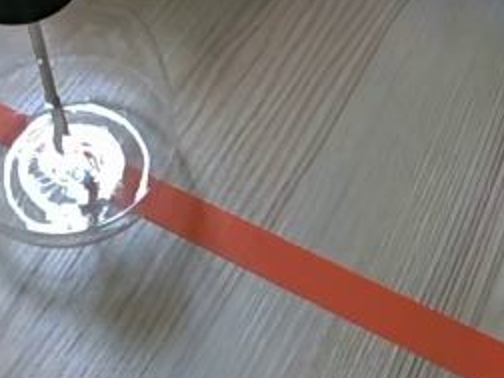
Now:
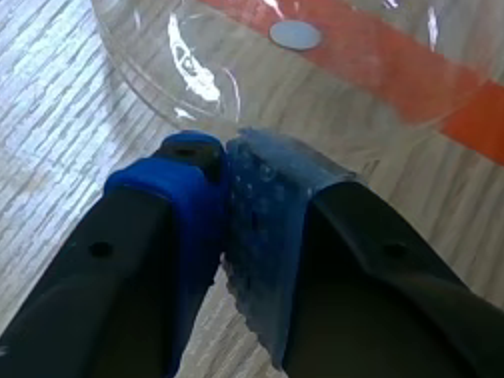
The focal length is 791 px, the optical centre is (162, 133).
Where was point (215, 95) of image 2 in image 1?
[33, 212]
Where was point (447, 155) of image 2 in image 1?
[153, 234]
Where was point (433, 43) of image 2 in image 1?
[154, 173]
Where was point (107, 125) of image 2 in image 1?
out of view
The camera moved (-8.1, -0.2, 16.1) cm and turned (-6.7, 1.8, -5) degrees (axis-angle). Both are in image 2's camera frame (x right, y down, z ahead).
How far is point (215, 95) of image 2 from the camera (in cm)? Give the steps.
In image 1: (33, 212)
Lens distortion: small
With the camera's turn undone = (33, 212) rotated by (6.7, -1.8, 5) degrees = (6, 107)
Parallax in x = 6 − 215 = -209 px
Pixels from centre = 6 − 162 = -156 px
Depth = (focal length × move right − pixels from centre × move ahead) ÷ parallax = (791 × (-8.1) − (-156) × 16.1) ÷ (-209) = (-6407.1 − (-2511.6)) ÷ (-209) = -3895.5 ÷ (-209) = 18.6 cm
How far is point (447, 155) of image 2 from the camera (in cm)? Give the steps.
In image 1: (153, 234)
Lens distortion: small
With the camera's turn undone = (153, 234) rotated by (6.7, -1.8, 5) degrees = (124, 139)
Parallax in x = 124 − 447 = -323 px
Pixels from centre = 124 − 162 = -38 px
Depth = (focal length × move right − pixels from centre × move ahead) ÷ parallax = (791 × (-8.1) − (-38) × 16.1) ÷ (-323) = (-6407.1 − (-611.8)) ÷ (-323) = -5795.3 ÷ (-323) = 17.9 cm
